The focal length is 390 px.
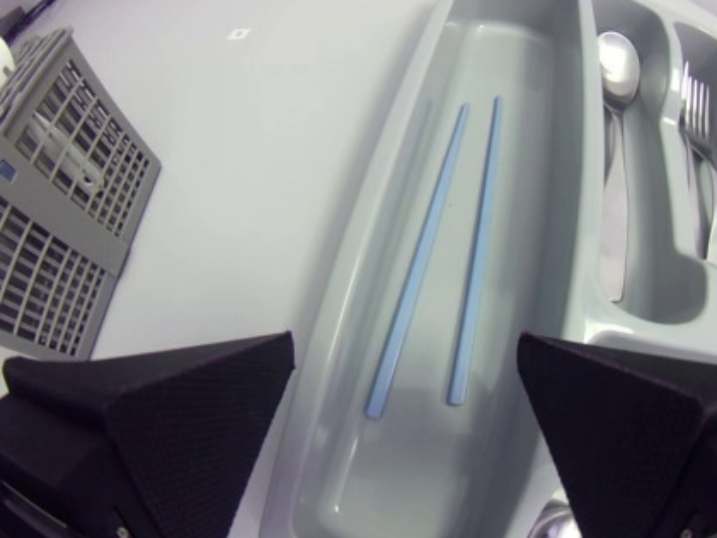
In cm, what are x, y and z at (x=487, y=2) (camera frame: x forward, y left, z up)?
(21.8, -8.7, 19.1)

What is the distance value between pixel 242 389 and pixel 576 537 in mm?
148

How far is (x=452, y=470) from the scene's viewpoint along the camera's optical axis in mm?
144

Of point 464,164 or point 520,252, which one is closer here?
point 520,252

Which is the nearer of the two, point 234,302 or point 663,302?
point 663,302

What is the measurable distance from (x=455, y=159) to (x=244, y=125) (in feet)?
0.446

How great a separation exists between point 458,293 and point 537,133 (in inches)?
4.29

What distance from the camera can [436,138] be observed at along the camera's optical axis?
7.90 inches

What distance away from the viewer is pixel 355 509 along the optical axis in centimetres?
14.3

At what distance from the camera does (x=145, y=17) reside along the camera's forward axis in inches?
13.14

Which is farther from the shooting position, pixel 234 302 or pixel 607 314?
pixel 234 302

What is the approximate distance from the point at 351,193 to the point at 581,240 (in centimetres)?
11.8

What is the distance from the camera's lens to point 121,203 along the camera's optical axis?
0.635ft

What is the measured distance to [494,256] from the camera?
17.5 cm

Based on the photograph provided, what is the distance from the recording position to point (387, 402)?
15.8 cm

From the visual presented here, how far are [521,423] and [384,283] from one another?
0.276 ft

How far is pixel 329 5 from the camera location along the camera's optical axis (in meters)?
0.275

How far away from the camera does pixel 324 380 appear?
12.7cm

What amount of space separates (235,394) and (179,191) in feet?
0.598

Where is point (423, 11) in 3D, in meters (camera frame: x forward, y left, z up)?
(0.257, -0.046, 0.206)

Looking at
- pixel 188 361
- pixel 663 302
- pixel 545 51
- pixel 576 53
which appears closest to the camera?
pixel 188 361

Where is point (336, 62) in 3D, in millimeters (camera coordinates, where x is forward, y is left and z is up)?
(243, 19, 143)

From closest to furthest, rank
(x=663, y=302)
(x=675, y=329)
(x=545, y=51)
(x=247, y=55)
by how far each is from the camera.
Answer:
1. (x=675, y=329)
2. (x=663, y=302)
3. (x=545, y=51)
4. (x=247, y=55)
